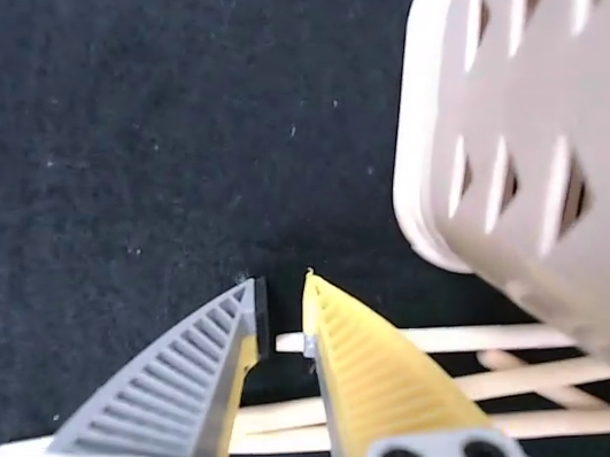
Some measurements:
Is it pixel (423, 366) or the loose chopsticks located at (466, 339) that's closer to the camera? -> For pixel (423, 366) versus the loose chopsticks located at (466, 339), closer to the camera is pixel (423, 366).
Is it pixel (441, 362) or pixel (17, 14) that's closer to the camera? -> For pixel (441, 362) versus pixel (17, 14), closer to the camera is pixel (17, 14).
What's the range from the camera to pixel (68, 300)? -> The camera is separated from pixel (68, 300) by 117 mm.
